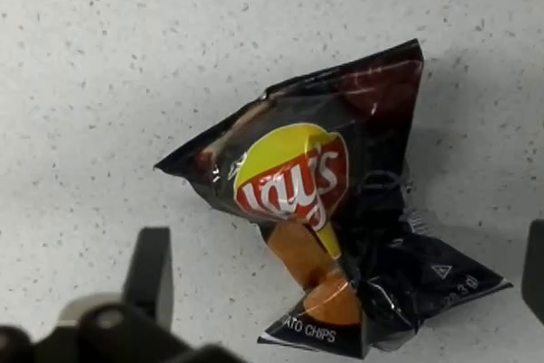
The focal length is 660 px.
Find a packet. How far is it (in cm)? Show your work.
Pixel: (296, 165)
Opposite edges: (279, 83), (379, 347)
Size in the image = √((379 − 279)² + (347 − 83)²) = 282 px
Real size ≈ 12.2 cm
Depth = focal length × real size / size in the image = 660 × 12.2 / 282 = 28.6 cm
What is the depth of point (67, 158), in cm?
33.6
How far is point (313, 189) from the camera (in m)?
0.26
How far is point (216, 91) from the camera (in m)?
0.32
